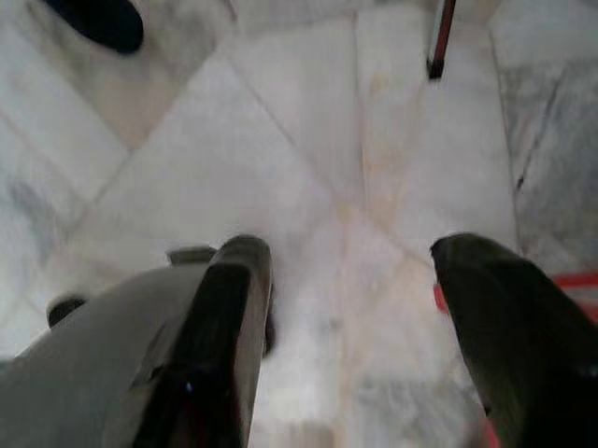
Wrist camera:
Operator: What depth would a depth sensor at the camera report for pixel (415, 274)? Roughly is fine. Reply in plain English.
Robot: Close to 618 millimeters.
Operator: How far apart, point to point, are pixel (330, 372) and the marble floor at pixel (308, 141)? Roughly is fine. Reply in plain English.
Robot: I'd say 381 millimeters.
Operator: Is the marble floor at pixel (308, 141) out past 470 millimeters from the camera? (yes/no)
Robot: yes
Operator: What's the depth to pixel (530, 81)? Roughly is fine. Reply in plain English.
Robot: About 635 millimeters.
Operator: How far back from the lens is pixel (109, 188)? Roughly is fine. Reply in plain English.
Robot: Depth: 615 millimeters.
Operator: Checking: how far is pixel (472, 173) from my camera right now? Roughly is fine. Reply in plain English.
Robot: That's 627 millimeters.
Operator: How much distance lies between pixel (530, 81) and pixel (415, 274), point to point? Roughly is fine. Reply in plain English.
Robot: About 383 millimeters apart.
